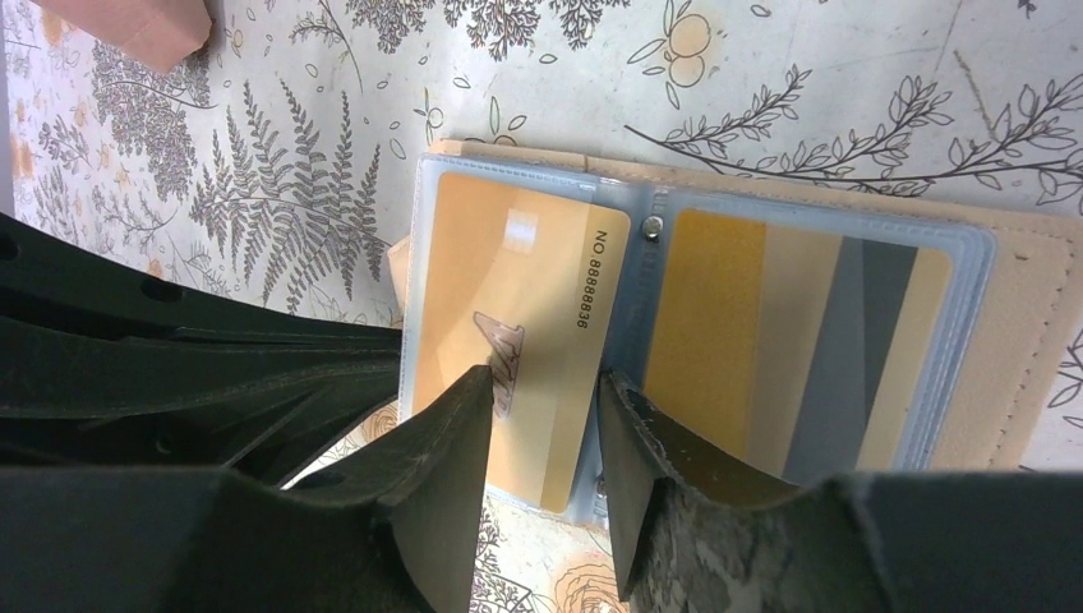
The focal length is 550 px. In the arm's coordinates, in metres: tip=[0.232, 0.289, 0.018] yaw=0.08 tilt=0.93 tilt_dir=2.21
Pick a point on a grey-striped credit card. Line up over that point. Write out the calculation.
Grey-striped credit card: at (792, 332)
Going straight down, the gripper lands at: (553, 377)
Offset right in the picture ≈ 0.061 m
Offset up in the picture ≈ 0.017 m
Picture right, in the arm's axes = (cos(yaw), sin(yaw)) = (cos(0.08), sin(0.08)) = (0.997, 0.080)
Picture up, in the arm's axes = (-sin(yaw), cos(yaw)) = (-0.080, 0.997)
Move = offset right × picture right + offset up × picture up = 0.061 × (0.997, 0.080) + 0.017 × (-0.080, 0.997) = (0.059, 0.022) m
Target = tip + move = (0.232, 0.289) + (0.059, 0.022) = (0.291, 0.311) m
Distance to move = √(0.059² + 0.022²) = 0.063 m
Already lined up (within 0.02 m)? 0.063 ≥ 0.02, so no
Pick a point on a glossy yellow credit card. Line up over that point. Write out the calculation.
Glossy yellow credit card: at (524, 282)
Going straight down, the gripper lands at: (553, 377)
Offset right in the picture ≈ -0.005 m
Offset up in the picture ≈ 0.026 m
Picture right, in the arm's axes = (cos(yaw), sin(yaw)) = (cos(0.08), sin(0.08)) = (0.997, 0.080)
Picture up, in the arm's axes = (-sin(yaw), cos(yaw)) = (-0.080, 0.997)
Move = offset right × picture right + offset up × picture up = -0.005 × (0.997, 0.080) + 0.026 × (-0.080, 0.997) = (-0.007, 0.026) m
Target = tip + move = (0.232, 0.289) + (-0.007, 0.026) = (0.225, 0.315) m
Distance to move = √((-0.007)² + 0.026²) = 0.027 m
Already lined up (within 0.02 m)? 0.027 ≥ 0.02, so no
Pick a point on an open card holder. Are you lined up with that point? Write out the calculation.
Open card holder: at (1022, 345)
Going straight down, the gripper lands at: (553, 377)
Offset right in the picture ≈ 0.100 m
Offset up in the picture ≈ 0.017 m
Picture right, in the arm's axes = (cos(yaw), sin(yaw)) = (cos(0.08), sin(0.08)) = (0.997, 0.080)
Picture up, in the arm's axes = (-sin(yaw), cos(yaw)) = (-0.080, 0.997)
Move = offset right × picture right + offset up × picture up = 0.100 × (0.997, 0.080) + 0.017 × (-0.080, 0.997) = (0.098, 0.025) m
Target = tip + move = (0.232, 0.289) + (0.098, 0.025) = (0.330, 0.314) m
Distance to move = √(0.098² + 0.025²) = 0.101 m
Lined up (within 0.02 m)? 0.101 ≥ 0.02, so no
